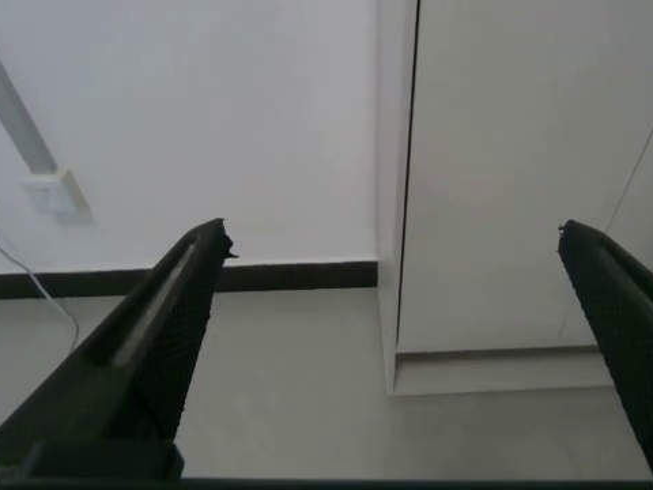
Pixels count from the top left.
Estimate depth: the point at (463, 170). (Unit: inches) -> 15.4 in from the camera.
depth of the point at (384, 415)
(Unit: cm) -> Close to 64.6 cm.
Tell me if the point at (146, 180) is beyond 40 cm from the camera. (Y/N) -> Y
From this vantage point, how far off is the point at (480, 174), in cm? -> I'd estimate 39.4 cm.
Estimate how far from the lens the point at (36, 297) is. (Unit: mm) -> The camera is 818 mm from the point at (36, 297).
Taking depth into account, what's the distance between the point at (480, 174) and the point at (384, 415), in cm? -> About 40.7 cm, straight-line.
